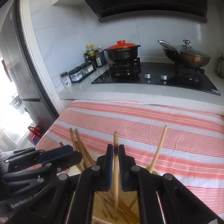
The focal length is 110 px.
Q1. If I'm looking through this camera, how far away is pixel (147, 99)? Use inches. Roughly is fine. Format: JSON
A1. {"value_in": 17}

Q2. If I'm looking through this camera, how far away is pixel (141, 171)? Use inches. Roughly is fine. Format: JSON
A2. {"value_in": 3}

Q3. If I'm looking through this camera, how far away is pixel (65, 189)? Use inches. Roughly is fine. Format: JSON
A3. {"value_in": 2}

Q4. If I'm looking through this camera, how far away is pixel (41, 65)? Use inches. Roughly is fine. Format: JSON
A4. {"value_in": 20}

